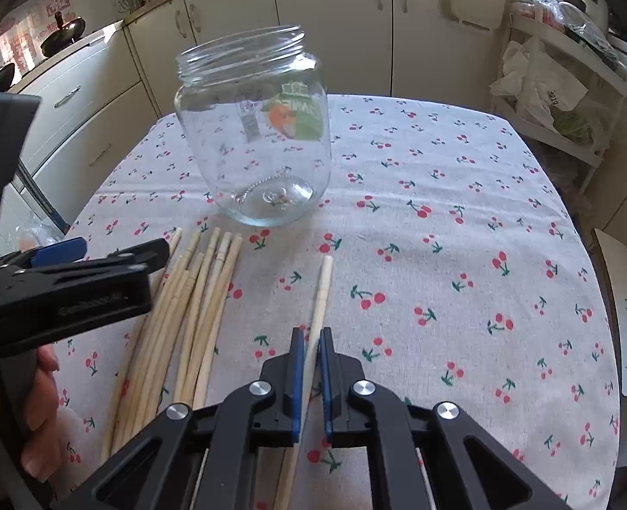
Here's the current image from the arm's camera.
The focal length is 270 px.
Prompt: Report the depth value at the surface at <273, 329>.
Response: 134 millimetres

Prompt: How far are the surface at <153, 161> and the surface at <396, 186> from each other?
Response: 264 millimetres

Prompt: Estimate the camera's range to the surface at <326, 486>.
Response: 84 millimetres

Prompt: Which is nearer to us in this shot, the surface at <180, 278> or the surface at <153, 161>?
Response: The surface at <180, 278>

